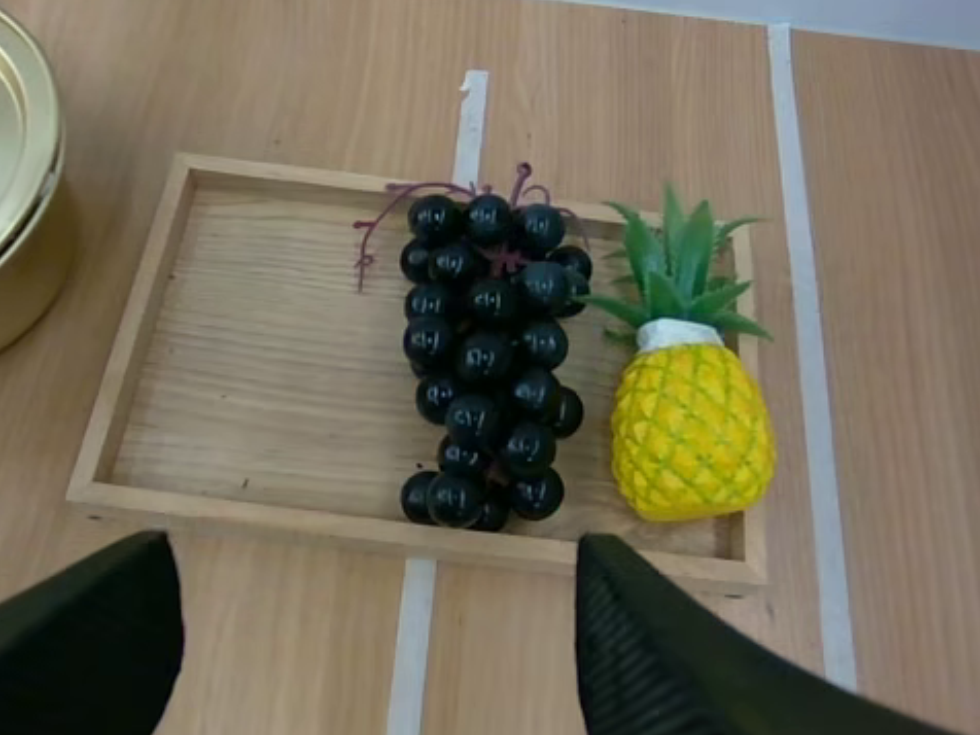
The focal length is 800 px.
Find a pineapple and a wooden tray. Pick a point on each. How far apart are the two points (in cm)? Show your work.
Pineapple: pixel (692, 429), depth ≈ 27.3 cm
Wooden tray: pixel (252, 412), depth ≈ 32.5 cm
Difference across the image ≈ 16.5 cm
Depth difference = 32.5 - 27.3 = 5.2 cm
Straight-line distance = √(difference across the image² + depth difference²) = √(16.5² + 5.2²) = 17.3 cm
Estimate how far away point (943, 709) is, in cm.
30.3
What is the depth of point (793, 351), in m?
0.361
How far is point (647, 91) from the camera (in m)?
0.417
